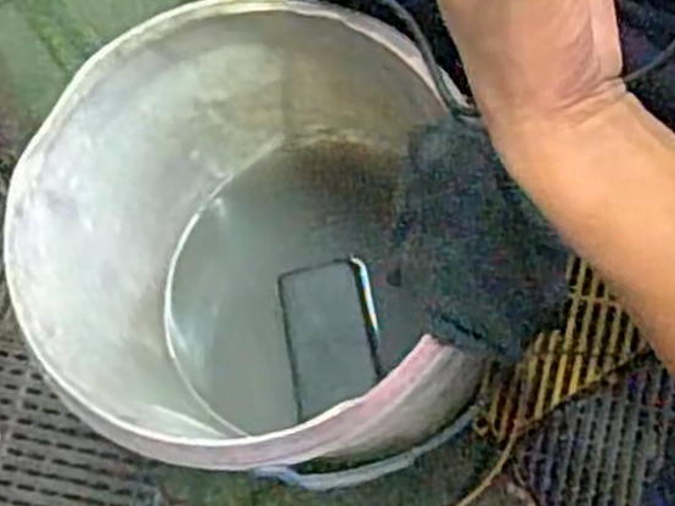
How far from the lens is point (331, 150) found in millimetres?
839

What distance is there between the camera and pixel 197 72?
0.712 m

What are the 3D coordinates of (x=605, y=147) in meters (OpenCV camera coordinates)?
(0.099, -0.039, 0.348)

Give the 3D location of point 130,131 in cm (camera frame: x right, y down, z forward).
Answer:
(-14.2, -8.6, 71.9)

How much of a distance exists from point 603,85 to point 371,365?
414 millimetres

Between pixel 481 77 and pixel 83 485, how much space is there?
25.59 inches

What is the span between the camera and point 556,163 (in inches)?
13.72

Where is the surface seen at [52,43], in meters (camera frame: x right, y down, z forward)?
(-0.283, -0.214, 1.049)

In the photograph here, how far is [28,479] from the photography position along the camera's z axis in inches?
35.10

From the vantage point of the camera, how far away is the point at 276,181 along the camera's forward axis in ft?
2.828

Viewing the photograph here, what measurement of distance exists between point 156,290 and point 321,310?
133 millimetres

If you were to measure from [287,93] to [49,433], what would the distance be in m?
0.376

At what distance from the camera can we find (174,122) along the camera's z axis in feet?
2.447

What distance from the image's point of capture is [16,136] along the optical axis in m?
1.022

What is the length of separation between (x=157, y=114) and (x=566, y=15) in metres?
0.461

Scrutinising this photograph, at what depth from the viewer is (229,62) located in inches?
27.93

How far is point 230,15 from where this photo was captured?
2.163 feet

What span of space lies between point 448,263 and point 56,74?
0.617 m
